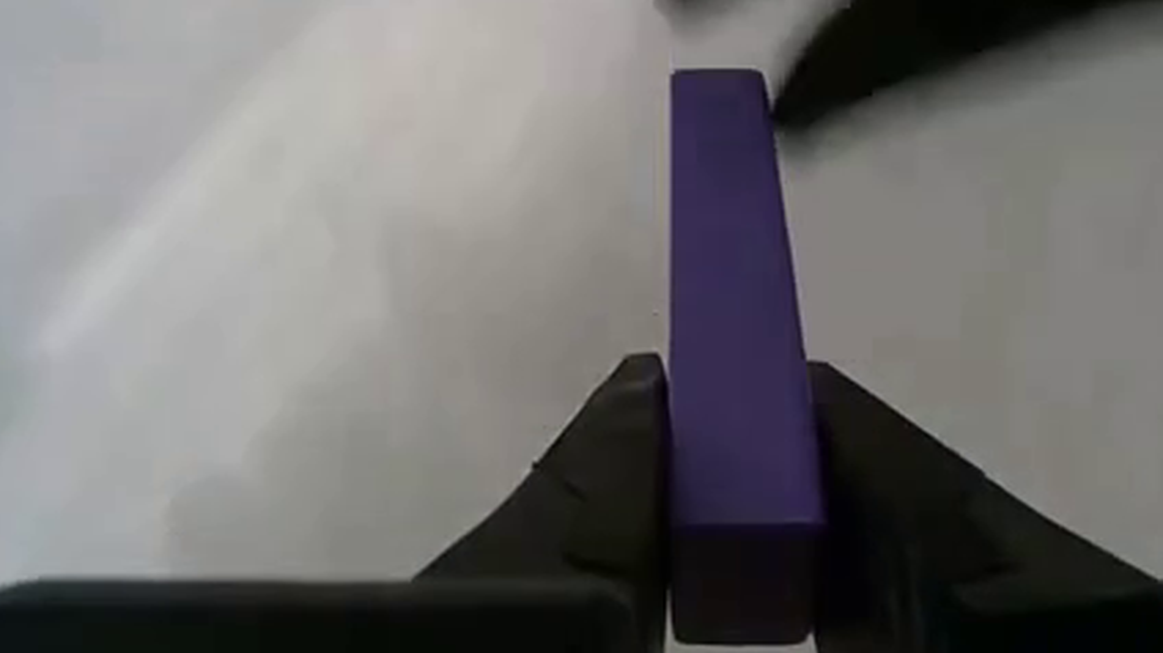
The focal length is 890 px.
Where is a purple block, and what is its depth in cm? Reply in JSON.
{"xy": [747, 481], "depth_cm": 7.9}
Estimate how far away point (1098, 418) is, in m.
0.333
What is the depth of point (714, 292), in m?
0.098
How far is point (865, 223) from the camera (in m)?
0.319
